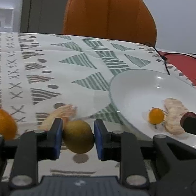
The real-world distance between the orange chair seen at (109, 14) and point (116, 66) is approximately 50.3 centimetres.
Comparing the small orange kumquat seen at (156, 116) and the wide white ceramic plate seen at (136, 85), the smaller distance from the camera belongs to the small orange kumquat.
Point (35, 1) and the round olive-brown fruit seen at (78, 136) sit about 166.8 centimetres from each other.
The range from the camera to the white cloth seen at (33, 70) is 34.6 centimetres.
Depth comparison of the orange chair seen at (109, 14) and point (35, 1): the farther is point (35, 1).
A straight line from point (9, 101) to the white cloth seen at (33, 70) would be 10.0 centimetres long.
